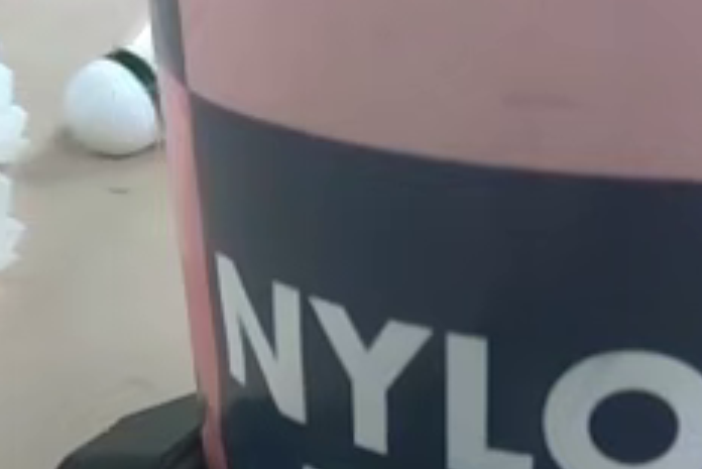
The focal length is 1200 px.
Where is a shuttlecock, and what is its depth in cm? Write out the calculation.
Pixel: (113, 113)
Edges: (105, 57), (116, 156)
Apparent size = √((116 − 105)² + (156 − 57)²) = 100 px
Real size ≈ 2.5 cm
Distance from the camera = focal length × real size / apparent size = 1200 × 2.5 / 100 = 30.0 cm
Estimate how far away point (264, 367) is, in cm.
6.5
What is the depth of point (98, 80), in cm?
30.4
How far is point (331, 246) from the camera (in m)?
0.06
